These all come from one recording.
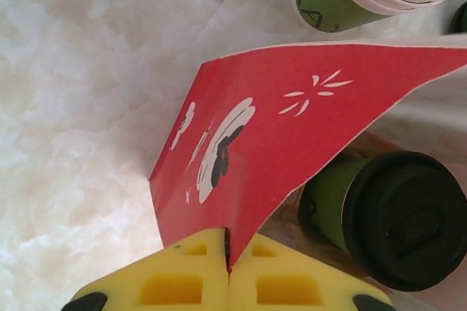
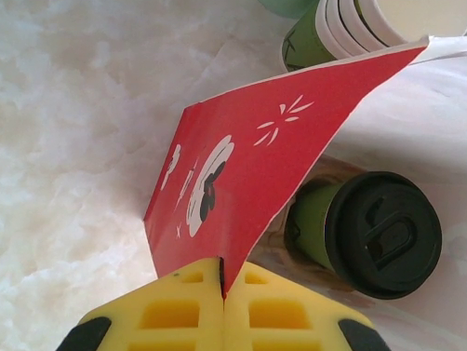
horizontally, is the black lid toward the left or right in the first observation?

right

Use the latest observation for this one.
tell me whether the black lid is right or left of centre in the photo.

right

